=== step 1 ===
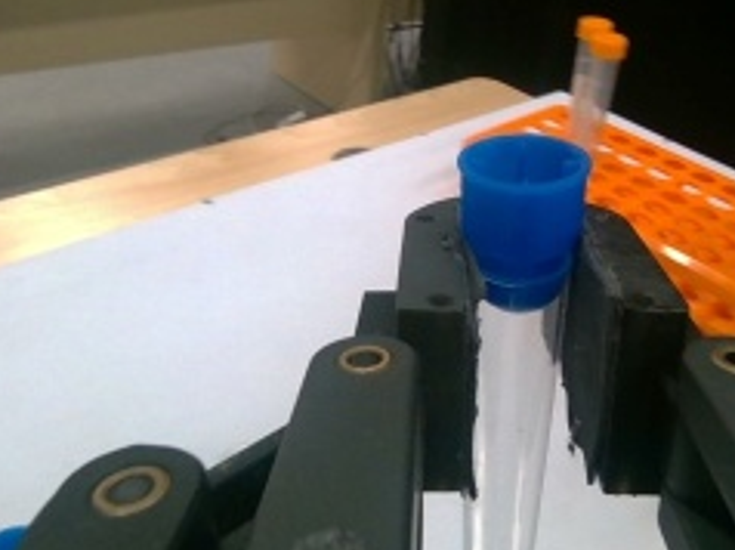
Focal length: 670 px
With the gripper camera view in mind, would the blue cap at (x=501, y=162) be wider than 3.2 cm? No
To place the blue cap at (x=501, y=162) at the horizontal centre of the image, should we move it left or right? Left
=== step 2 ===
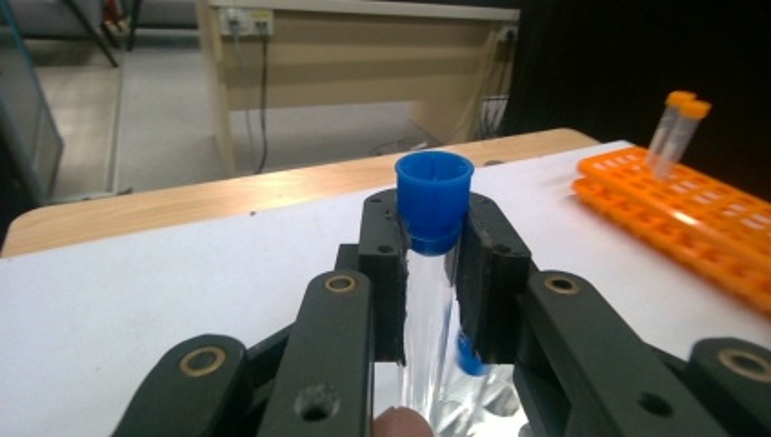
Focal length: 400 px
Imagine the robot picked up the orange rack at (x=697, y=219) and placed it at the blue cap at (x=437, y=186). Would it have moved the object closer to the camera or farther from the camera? Closer
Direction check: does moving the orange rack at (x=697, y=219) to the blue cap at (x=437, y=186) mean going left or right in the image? Left
